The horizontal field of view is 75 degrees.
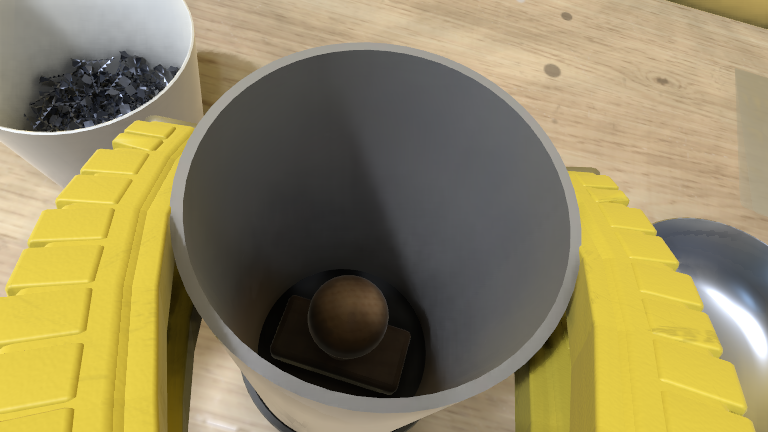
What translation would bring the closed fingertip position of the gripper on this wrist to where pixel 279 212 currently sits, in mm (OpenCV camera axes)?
(-34, -1, 36)

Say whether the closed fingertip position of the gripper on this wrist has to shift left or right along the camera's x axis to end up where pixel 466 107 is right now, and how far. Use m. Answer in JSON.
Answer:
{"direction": "right", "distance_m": 0.026}

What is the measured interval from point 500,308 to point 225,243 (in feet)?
0.27

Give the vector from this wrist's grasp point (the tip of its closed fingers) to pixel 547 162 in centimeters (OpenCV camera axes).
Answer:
(4.3, -1.3, -2.5)

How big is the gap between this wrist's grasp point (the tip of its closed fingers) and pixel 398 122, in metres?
0.03

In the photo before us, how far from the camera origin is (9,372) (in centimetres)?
6.5

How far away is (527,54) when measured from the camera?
0.38 meters

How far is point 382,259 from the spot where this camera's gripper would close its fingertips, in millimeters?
104

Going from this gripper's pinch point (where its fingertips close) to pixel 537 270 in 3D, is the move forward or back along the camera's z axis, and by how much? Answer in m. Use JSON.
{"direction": "back", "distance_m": 0.021}

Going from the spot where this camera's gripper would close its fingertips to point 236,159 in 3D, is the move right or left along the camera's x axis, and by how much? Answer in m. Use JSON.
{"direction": "left", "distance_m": 0.035}

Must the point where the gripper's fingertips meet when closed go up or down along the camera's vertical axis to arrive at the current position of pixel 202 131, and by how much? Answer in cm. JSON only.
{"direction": "up", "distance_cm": 1.8}

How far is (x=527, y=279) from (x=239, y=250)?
0.304 ft

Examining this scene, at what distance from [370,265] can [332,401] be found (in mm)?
171

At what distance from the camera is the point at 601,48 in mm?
396

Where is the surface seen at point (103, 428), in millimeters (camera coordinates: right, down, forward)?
(-34, 26, 61)

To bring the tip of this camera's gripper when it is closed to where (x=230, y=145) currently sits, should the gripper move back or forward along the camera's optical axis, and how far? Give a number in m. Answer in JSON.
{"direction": "back", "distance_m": 0.021}

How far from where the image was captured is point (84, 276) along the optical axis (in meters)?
0.08

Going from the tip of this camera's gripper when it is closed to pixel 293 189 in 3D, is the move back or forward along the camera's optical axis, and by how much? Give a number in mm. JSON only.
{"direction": "forward", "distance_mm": 30}

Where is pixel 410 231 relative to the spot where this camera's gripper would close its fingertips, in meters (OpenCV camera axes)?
(0.015, 0.007, 0.064)

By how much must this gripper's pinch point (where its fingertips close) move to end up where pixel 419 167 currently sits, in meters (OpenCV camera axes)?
(0.016, -0.016, 0.024)
